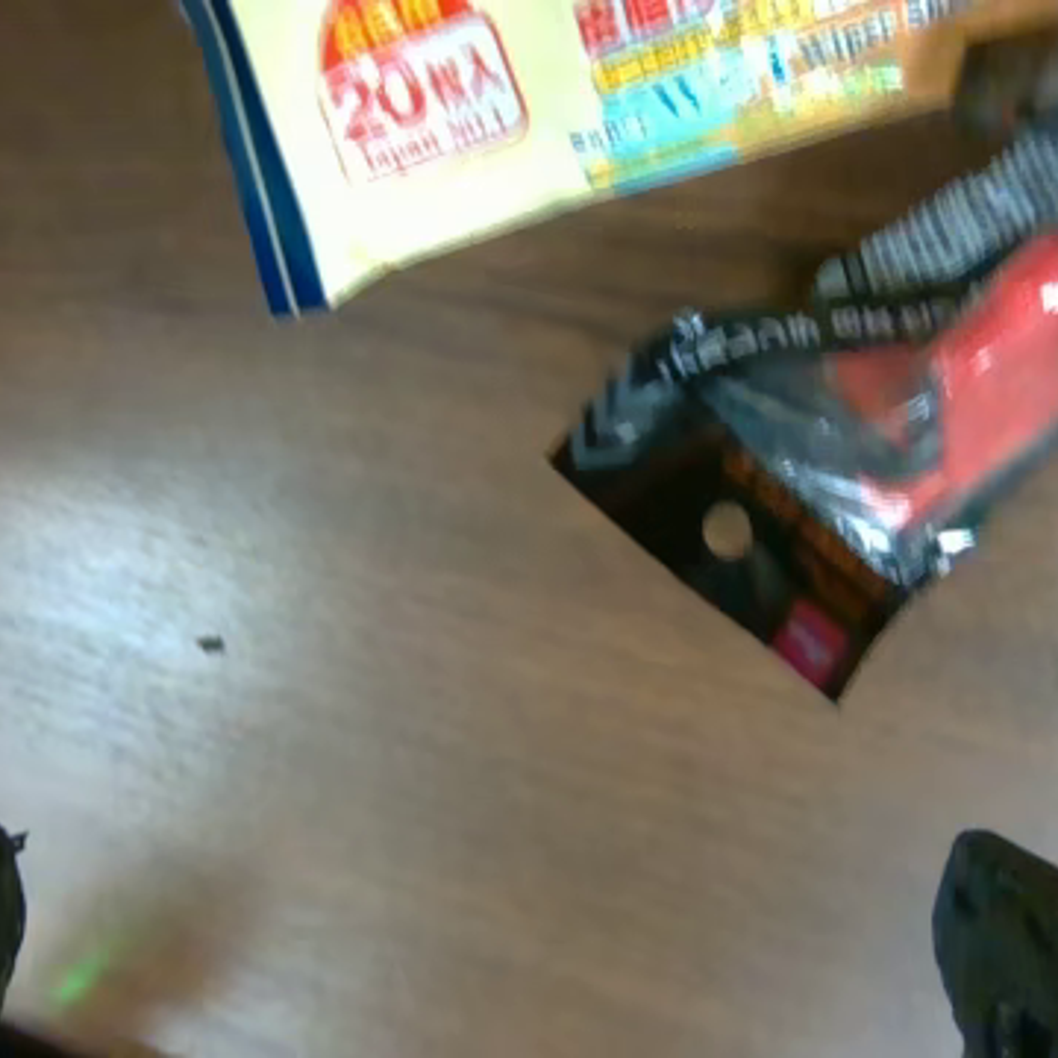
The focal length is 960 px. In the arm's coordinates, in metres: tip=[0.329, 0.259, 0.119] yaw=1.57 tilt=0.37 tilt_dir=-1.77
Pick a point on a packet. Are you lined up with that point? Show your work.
Packet: pixel (927, 398)
Going straight down, the gripper lands at: (664, 540)
Error right in the picture ≈ 0.041 m
Error up in the picture ≈ 0.033 m
Picture right, in the arm's axes = (cos(yaw), sin(yaw)) = (cos(1.57), sin(1.57)) = (0.001, 1.000)
Picture up, in the arm's axes = (-sin(yaw), cos(yaw)) = (-1.000, 0.001)
Move = error right * picture right + error up * picture up = 0.041 * (0.001, 1.000) + 0.033 * (-1.000, 0.001) = (-0.033, 0.041) m
Target = tip + move = (0.329, 0.259) + (-0.033, 0.041) = (0.296, 0.300) m
Length of the move = sqrt((-0.033)^2 + 0.041^2) = 0.053 m
Lined up (within 0.02 m)? 0.053 >= 0.02, so no
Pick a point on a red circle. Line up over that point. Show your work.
Red circle: pixel (430, 72)
Going straight down, the gripper lands at: (664, 540)
Error right in the picture ≈ -0.047 m
Error up in the picture ≈ 0.082 m
Picture right, in the arm's axes = (cos(yaw), sin(yaw)) = (cos(1.57), sin(1.57)) = (0.001, 1.000)
Picture up, in the arm's axes = (-sin(yaw), cos(yaw)) = (-1.000, 0.001)
Move = error right * picture right + error up * picture up = -0.047 * (0.001, 1.000) + 0.082 * (-1.000, 0.001) = (-0.082, -0.047) m
Target = tip + move = (0.329, 0.259) + (-0.082, -0.047) = (0.247, 0.212) m
Length of the move = sqrt((-0.082)^2 + (-0.047)^2) = 0.095 m
Lined up before moving (within 0.02 m)? 0.095 >= 0.02, so no
